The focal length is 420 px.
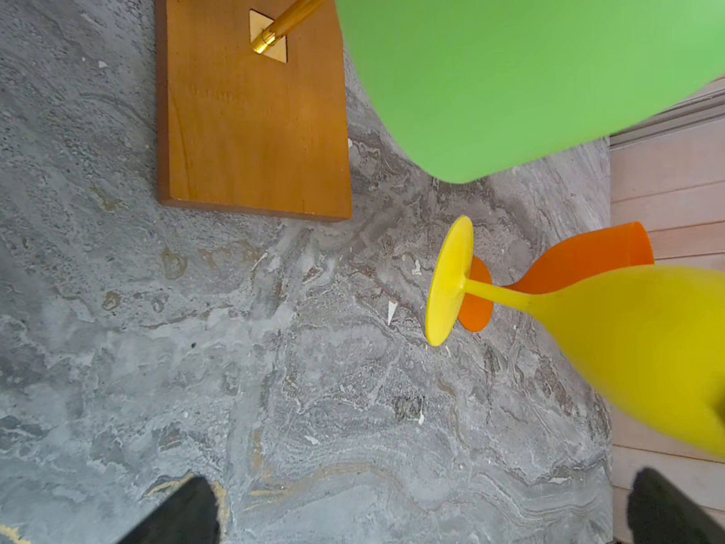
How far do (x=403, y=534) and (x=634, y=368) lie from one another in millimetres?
241

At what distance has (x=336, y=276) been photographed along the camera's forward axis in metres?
0.318

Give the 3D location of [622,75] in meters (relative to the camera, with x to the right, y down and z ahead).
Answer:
(0.054, -0.038, 0.078)

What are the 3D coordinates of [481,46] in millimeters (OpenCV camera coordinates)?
(25, -44, 84)

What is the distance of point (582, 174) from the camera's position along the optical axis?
0.656m

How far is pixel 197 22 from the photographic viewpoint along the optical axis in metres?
0.244

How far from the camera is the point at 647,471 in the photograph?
0.276 ft

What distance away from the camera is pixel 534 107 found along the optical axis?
8.9 cm

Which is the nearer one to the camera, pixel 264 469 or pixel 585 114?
pixel 585 114

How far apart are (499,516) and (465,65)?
45.3 centimetres

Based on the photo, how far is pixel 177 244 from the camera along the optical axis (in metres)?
0.250

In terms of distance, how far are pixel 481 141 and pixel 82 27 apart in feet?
0.747

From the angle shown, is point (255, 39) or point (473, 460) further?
point (473, 460)

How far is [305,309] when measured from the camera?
0.982ft

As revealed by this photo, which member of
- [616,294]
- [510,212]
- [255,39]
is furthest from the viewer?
[510,212]

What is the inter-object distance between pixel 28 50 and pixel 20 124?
0.034 meters

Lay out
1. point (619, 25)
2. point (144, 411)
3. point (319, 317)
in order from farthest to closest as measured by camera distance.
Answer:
point (319, 317) → point (144, 411) → point (619, 25)

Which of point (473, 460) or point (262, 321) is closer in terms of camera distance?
point (262, 321)

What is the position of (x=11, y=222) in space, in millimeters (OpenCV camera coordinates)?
(-151, -21, 209)

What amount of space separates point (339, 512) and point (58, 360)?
19.2cm

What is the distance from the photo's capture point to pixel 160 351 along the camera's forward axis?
0.793ft

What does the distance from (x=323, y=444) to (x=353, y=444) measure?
0.027 metres

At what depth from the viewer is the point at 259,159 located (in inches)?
10.33
